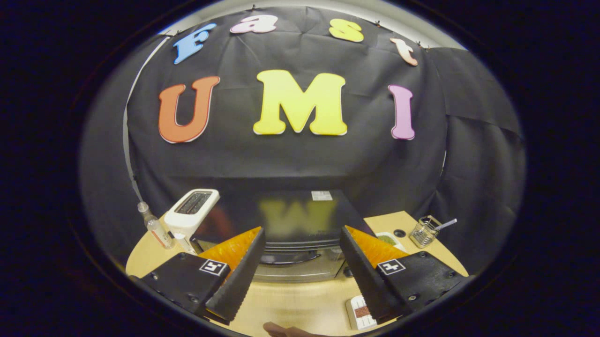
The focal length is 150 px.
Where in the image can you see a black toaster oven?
(295, 220)

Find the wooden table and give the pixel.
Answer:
(300, 299)

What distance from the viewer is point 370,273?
6.3 centimetres

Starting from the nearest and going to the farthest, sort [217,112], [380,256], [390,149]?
[380,256], [217,112], [390,149]

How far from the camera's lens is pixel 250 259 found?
8.9 cm

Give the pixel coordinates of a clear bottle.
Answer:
(154, 227)

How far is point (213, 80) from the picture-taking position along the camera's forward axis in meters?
0.453

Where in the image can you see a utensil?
(425, 230)

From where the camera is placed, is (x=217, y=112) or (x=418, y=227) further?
(x=217, y=112)

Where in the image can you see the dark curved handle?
[288, 258]

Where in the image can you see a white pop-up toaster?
(192,213)

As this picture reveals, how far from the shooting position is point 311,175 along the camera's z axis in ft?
2.046

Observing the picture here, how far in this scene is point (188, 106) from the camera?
46.2cm

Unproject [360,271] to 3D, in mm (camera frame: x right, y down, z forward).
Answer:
(39, 80, 75)

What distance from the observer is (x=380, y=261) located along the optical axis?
0.237 feet

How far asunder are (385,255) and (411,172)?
33.27 inches

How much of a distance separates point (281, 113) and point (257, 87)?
0.167 metres

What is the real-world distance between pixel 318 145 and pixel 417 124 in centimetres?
60.1

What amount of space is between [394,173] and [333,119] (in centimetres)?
45.4

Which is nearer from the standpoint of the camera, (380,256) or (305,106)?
(380,256)

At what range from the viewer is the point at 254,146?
22.80 inches

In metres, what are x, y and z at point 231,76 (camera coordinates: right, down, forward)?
(-0.316, -0.469, 0.471)

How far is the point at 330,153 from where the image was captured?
624mm
